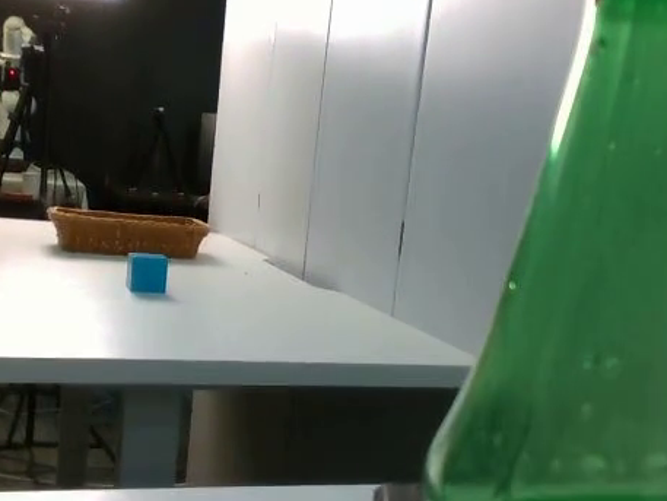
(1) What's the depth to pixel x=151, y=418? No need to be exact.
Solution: About 3 feet.
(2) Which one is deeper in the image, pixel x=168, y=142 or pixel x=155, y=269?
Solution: It's pixel x=168, y=142.
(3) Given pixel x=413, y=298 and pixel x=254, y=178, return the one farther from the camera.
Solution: The farther one is pixel x=254, y=178.
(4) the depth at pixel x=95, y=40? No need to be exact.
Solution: 14 feet or so.
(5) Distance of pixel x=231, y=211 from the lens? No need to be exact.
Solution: About 7 feet.
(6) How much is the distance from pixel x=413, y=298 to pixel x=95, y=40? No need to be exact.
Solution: Just about 11 feet.
